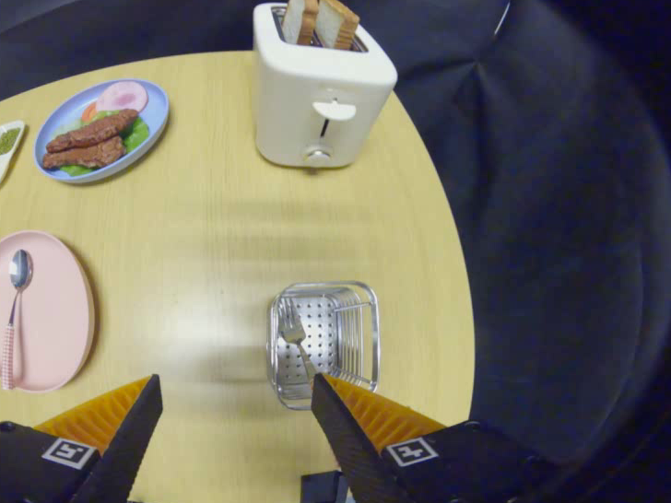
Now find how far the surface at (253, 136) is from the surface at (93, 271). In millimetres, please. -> About 282 millimetres, straight-line.
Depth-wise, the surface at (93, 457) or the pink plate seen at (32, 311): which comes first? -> The surface at (93, 457) is in front.
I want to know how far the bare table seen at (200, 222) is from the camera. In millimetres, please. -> Roughly 305 millimetres from the viewpoint.
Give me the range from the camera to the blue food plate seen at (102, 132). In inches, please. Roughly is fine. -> Maybe 10 inches.
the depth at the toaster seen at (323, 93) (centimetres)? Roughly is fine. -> The toaster seen at (323, 93) sits about 23 centimetres away.
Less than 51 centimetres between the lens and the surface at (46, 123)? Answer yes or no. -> Yes
